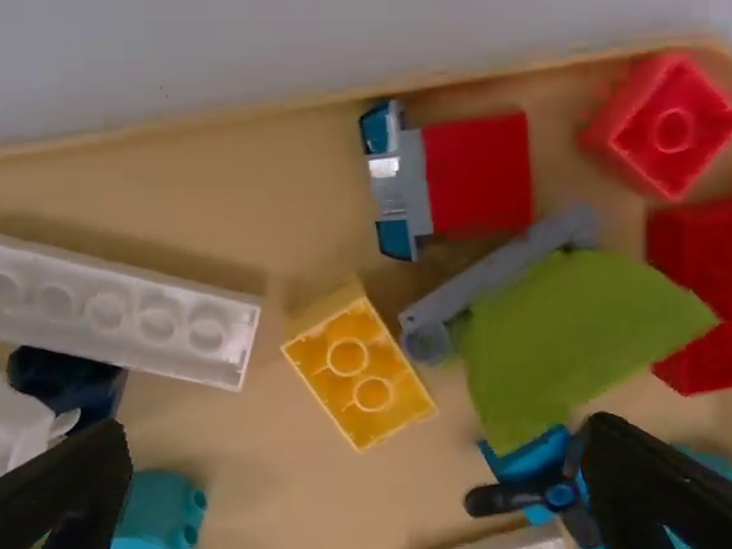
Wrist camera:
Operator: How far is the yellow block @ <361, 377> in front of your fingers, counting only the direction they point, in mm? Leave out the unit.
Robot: 63
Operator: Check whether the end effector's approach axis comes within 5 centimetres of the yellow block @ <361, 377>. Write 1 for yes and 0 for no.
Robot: 1
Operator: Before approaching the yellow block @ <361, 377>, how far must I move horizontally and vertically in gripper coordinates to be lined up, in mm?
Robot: 1 right, 34 down
